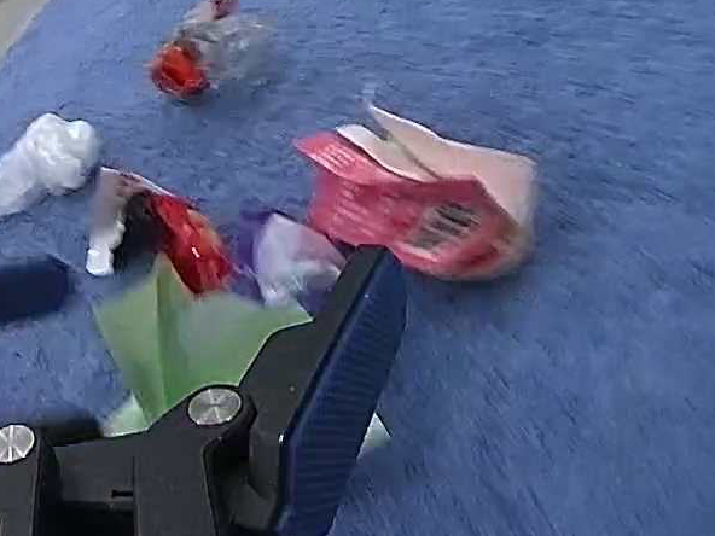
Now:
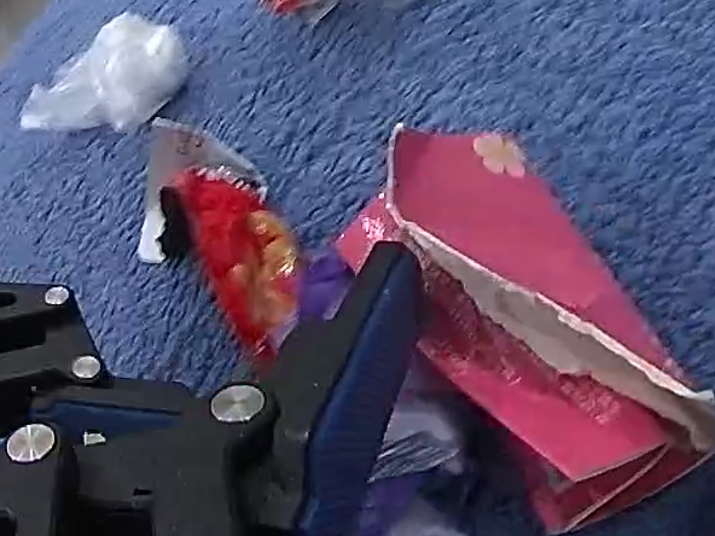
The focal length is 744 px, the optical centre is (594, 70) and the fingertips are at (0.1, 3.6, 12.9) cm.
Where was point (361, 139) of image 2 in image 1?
[251, 166]
